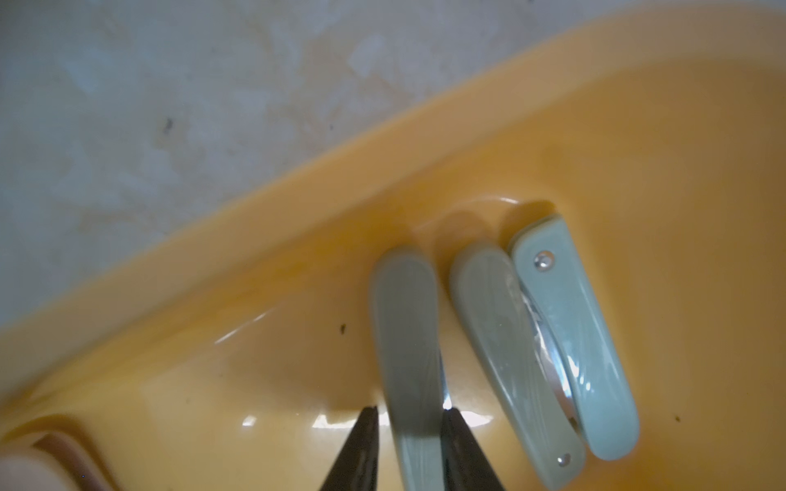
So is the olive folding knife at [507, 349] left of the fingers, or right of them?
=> right
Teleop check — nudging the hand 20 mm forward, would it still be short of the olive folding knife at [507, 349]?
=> No
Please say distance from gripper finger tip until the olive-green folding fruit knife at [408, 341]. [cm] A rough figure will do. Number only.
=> 3
